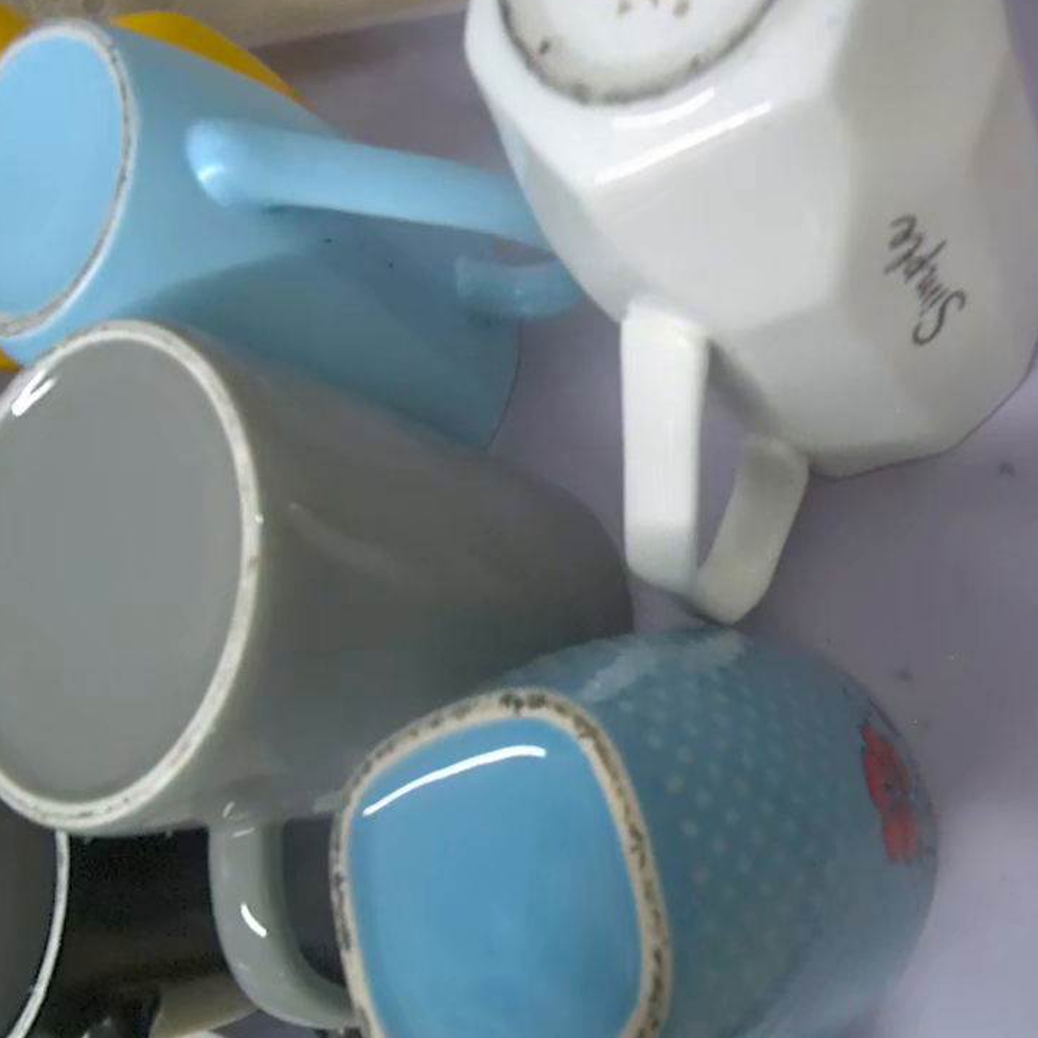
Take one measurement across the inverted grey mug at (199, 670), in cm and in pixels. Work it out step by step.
Real span: about 8.0 cm
Edges: (78, 835), (387, 416)
Span in pixels = sqrt((387 - 78)^2 + (835 - 416)^2) = 521 px
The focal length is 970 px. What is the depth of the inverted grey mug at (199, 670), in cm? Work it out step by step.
Distance from the camera = focal length * real span / span in pixels = 970 * 8.0 / 521 = 14.9 cm
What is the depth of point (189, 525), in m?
0.14
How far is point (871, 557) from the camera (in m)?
0.21
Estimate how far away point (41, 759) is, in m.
0.15
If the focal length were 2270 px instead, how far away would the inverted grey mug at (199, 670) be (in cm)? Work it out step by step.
Distance from the camera = focal length * real span / span in pixels = 2270 * 8.0 / 521 = 34.9 cm
